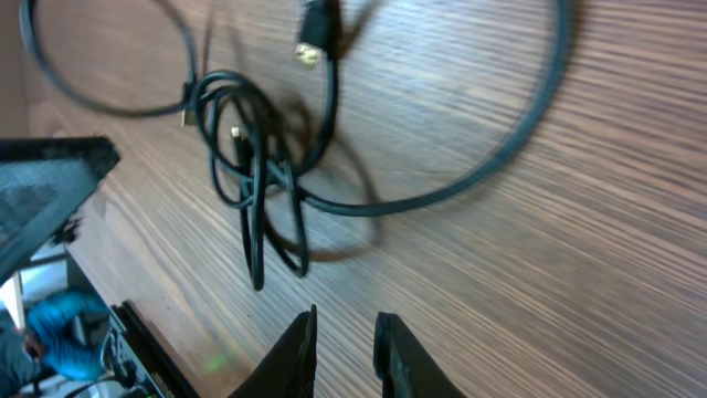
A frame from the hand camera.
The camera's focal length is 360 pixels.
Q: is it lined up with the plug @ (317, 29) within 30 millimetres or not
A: No.
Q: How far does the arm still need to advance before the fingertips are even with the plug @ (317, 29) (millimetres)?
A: Approx. 131 millimetres.
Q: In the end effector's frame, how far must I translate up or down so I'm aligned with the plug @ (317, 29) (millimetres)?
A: Up by 74 millimetres.
